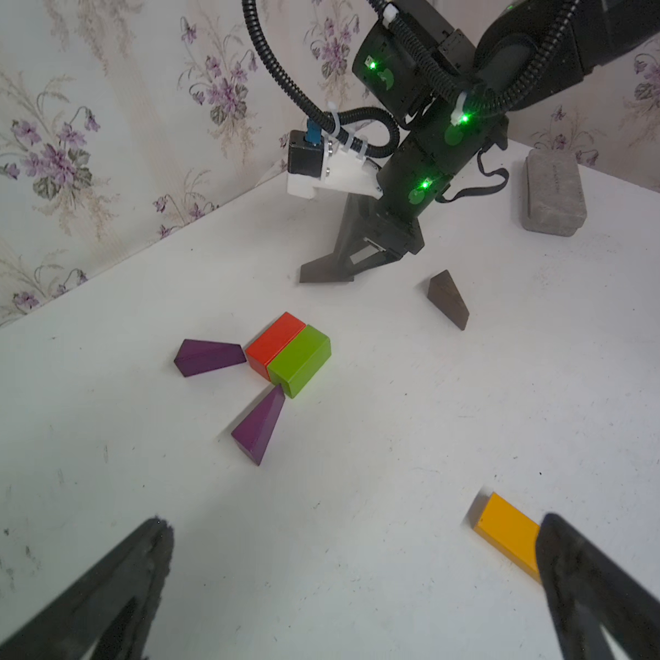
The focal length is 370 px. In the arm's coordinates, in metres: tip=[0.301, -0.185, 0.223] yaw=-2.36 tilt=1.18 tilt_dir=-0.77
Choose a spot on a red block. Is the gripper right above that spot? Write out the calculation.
Red block: at (266, 347)
Spot straight below the gripper: (370, 618)
Error right in the picture ≈ -0.095 m
Error up in the picture ≈ 0.197 m
Picture right, in the arm's axes = (cos(yaw), sin(yaw)) = (cos(-2.36), sin(-2.36)) = (-0.710, -0.704)
Picture up, in the arm's axes = (-sin(yaw), cos(yaw)) = (0.704, -0.710)
Move = error right × picture right + error up × picture up = -0.095 × (-0.710, -0.704) + 0.197 × (0.704, -0.710) = (0.206, -0.073) m
Goal = tip + move = (0.301, -0.185) + (0.206, -0.073) = (0.507, -0.258) m
Distance to move = √(0.206² + (-0.073)²) = 0.219 m
Lined up (within 0.02 m)? 0.219 ≥ 0.02, so no
